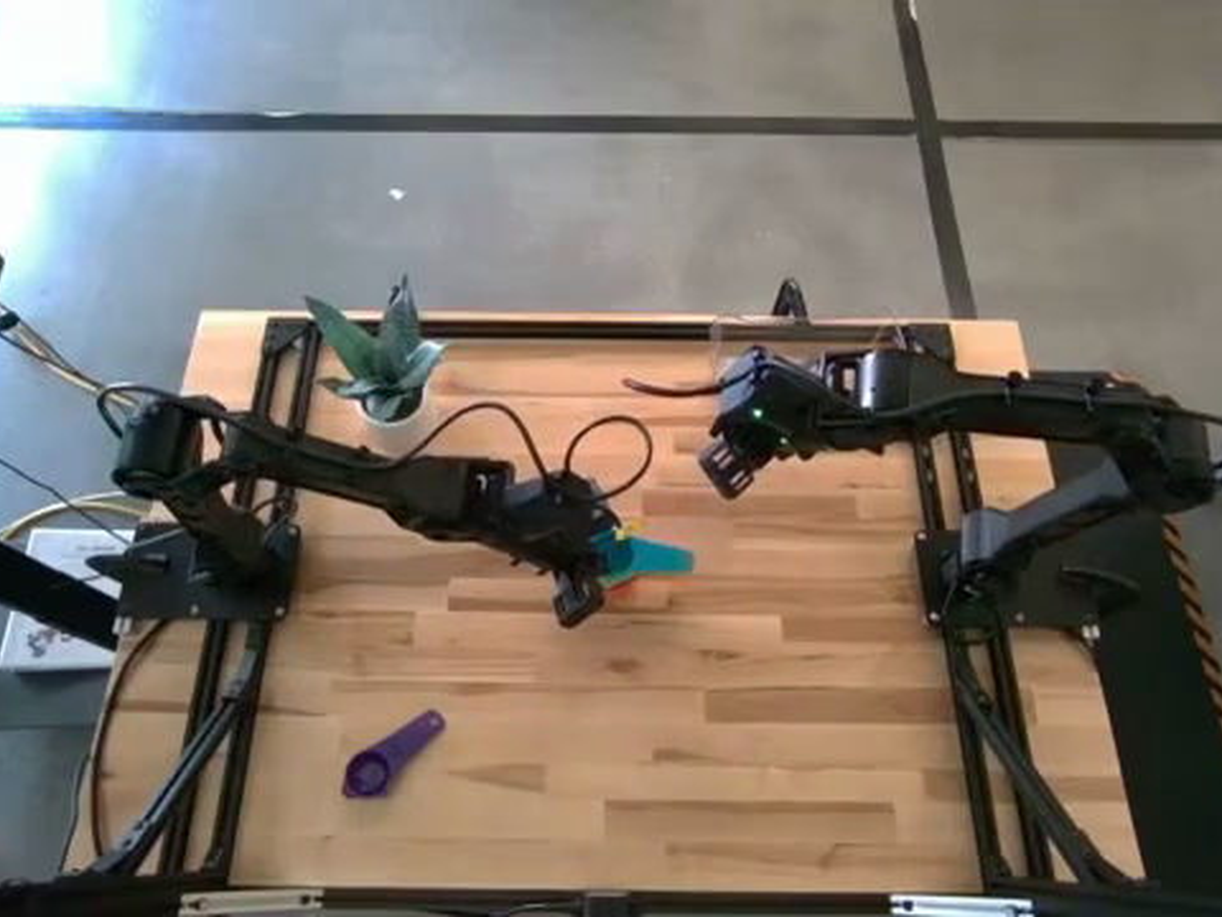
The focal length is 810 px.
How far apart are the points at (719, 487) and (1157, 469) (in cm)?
36.9
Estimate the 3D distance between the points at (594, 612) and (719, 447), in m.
0.215
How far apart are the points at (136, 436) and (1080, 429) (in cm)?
77.7
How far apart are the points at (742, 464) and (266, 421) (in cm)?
44.9
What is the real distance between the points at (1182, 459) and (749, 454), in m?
0.364
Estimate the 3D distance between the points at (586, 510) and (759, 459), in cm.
19.2
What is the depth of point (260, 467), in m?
0.675
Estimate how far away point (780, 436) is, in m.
0.794
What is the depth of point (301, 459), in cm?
69.6
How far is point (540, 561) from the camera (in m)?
0.867
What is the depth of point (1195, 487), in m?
0.669
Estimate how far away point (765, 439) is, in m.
0.822
